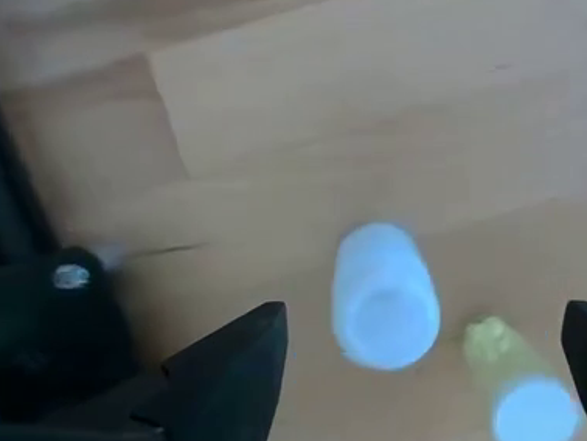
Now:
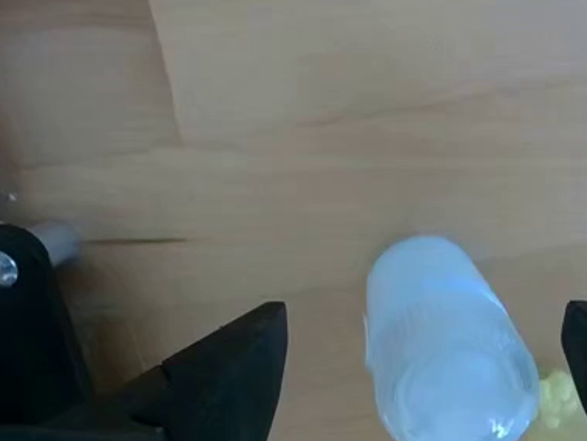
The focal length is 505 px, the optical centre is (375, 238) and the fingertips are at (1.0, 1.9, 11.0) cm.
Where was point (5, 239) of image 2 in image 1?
[74, 255]
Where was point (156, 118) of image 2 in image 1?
[168, 160]
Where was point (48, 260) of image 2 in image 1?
[104, 269]
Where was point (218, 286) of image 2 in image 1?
[228, 276]
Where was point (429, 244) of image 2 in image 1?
[376, 230]
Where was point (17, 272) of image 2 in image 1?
[87, 278]
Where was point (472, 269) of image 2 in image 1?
[411, 242]
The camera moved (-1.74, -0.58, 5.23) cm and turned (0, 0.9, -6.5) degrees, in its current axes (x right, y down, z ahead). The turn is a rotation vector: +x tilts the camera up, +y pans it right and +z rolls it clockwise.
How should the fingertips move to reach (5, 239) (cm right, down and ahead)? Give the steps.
Match in image 1: (74, 255)
Lens distortion: small
Without the rotation = (74, 255) rotated by (0, -0.9, 6.5) degrees = (63, 220)
Shift in x = 63 - 5 = 58 px
Pixels from centre = 63 - 375 = -312 px
Depth = (focal length * move right - pixels from centre * move ahead) / shift = (505 * (-1.74) - (-312) * 5.23) / 58 = (-878.7 - (-1631.76)) / 58 = 753.06 / 58 = 13.0 cm
Right of the camera ≈ -9.7 cm
Down from the camera ≈ 0.0 cm
Offset = (right, down, depth) - fingertips = (-9.7, 0.0, 13.0) - (1.0, 1.9, 11.0) = (-10.7, -1.9, 2.0) cm
Between the fingers? no
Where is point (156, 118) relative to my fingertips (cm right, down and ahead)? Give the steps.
Match in image 1: (168, 160)
Lens distortion: small
Without the rotation = (168, 160) rotated by (0, -0.9, 6.5) degrees = (169, 136)
Shift in y = 136 - 118 = 18 px
Pixels from centre = 136 - 238 = -102 px
Depth = (focal length * move down - pixels from centre * move ahead) / shift = (505 * (-0.58) - (-102) * 5.23) / 18 = (-292.9 - (-533.46)) / 18 = 240.56 / 18 = 13.4 cm
Right of the camera = (x - centre x) * depth / focal length = (156 - 375) * 13.4 / 505 = -5.8 cm
Down from the camera = (y - centre y) * depth / focal length = (118 - 238) * 13.4 / 505 = -3.2 cm
Offset = (right, down, depth) - fingertips = (-5.8, -3.2, 13.4) - (1.0, 1.9, 11.0) = (-6.8, -5.1, 2.4) cm
Between the fingers? no
